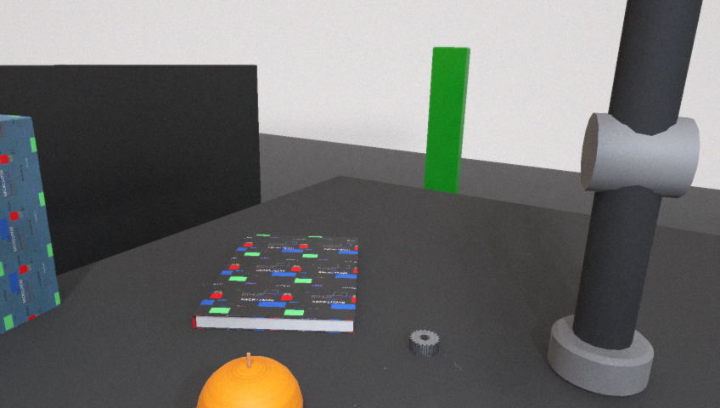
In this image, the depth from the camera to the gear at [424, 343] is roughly 0.453 m.
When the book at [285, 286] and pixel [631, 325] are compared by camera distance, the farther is the book at [285, 286].
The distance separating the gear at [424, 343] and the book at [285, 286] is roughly 0.172 m.
